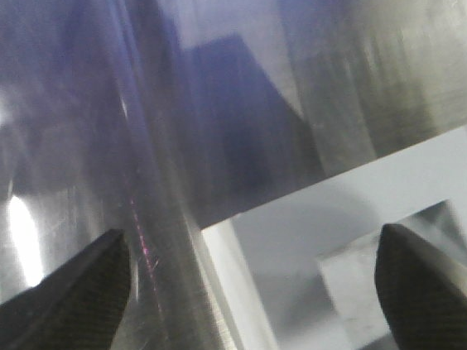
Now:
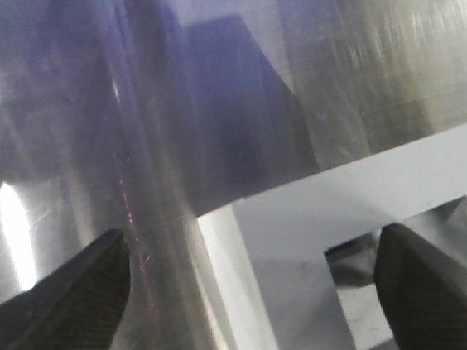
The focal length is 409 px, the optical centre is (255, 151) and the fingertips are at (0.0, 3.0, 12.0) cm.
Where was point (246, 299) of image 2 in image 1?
[248, 302]
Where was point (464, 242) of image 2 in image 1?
[447, 239]
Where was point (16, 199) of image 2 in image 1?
[36, 208]
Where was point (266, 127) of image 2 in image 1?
[267, 136]
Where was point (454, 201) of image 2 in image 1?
[436, 205]
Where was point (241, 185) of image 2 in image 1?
[245, 192]
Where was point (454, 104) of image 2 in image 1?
[445, 111]
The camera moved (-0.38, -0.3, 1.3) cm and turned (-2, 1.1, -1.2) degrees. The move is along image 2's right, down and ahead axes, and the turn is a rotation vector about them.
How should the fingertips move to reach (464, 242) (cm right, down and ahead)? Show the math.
In image 1: (447, 239)
Lens distortion: small
Corrected for the turn = (447, 239) rotated by (2, -1.1, 1.2) degrees = (435, 227)
Parallax in x = 435 − 464 = -29 px
Pixels from centre = 435 − 255 = 180 px
Depth = (focal length × move right − pixels from centre × move ahead) / parallax = (409 × (-0.38) − 180 × 1.3) / (-29) = (-155.42 − 234) / (-29) = -389.42 / (-29) = 13.4 cm
Right of the camera = (x − centre x) × depth / focal length = (464 − 255) × 13.4 / 409 = 6.8 cm
Down from the camera = (y − centre y) × depth / focal length = (242 − 151) × 13.4 / 409 = 3.0 cm
Offset = (right, down, depth) − fingertips = (6.8, 3.0, 13.4) − (0.0, 3.0, 12.0) = (6.8, 0.0, 1.4) cm
Would closing now pinch that exact spot? no
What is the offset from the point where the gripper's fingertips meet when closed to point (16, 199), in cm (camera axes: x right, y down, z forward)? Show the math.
In image 1: (36, 208)
Lens distortion: small, but the parallax is too slight for a reliable depth
Estimated depth ≈ 17.3 cm
Right of the camera = (x − centre x) × depth / focal length = (16 − 255) × 17.3 / 409 = -10.1 cm
Down from the camera = (y − centre y) × depth / focal length = (199 − 151) × 17.3 / 409 = 2.0 cm
Offset = (right, down, depth) − fingertips = (-10.1, 2.0, 17.3) − (0.0, 3.0, 12.0) = (-10.1, -1.0, 5.3) cm
Would closing now pinch that exact spot? no
